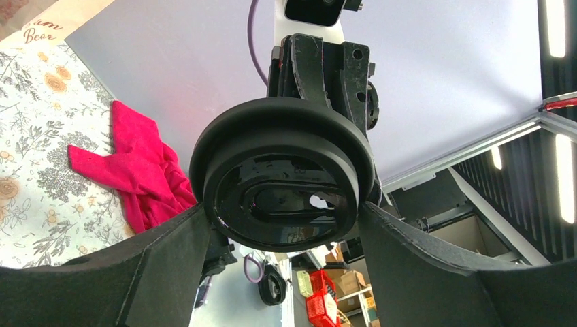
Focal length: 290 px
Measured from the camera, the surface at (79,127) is 0.539m away.
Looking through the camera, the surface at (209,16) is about 0.660m away.
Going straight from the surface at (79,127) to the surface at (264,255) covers 0.680m.
